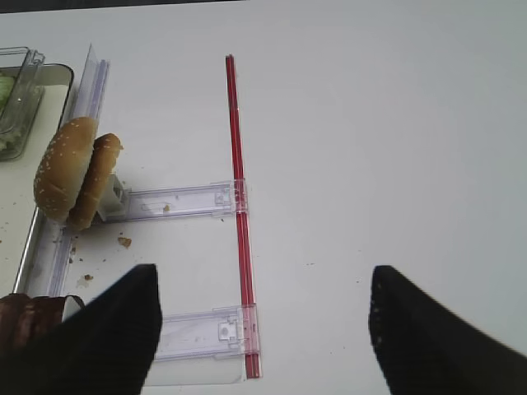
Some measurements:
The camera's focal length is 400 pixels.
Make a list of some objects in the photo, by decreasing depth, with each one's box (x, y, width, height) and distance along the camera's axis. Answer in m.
clear plastic container: [0, 47, 44, 113], 0.467 m
green vegetable: [0, 72, 15, 40], 0.447 m
hamburger bun: [68, 133, 54, 98], 0.338 m
hamburger bun: [34, 117, 64, 106], 0.302 m
dark brown food item: [32, 297, 33, 41], 0.283 m
dark brown food item: [0, 294, 30, 62], 0.281 m
dark brown food item: [12, 300, 24, 48], 0.270 m

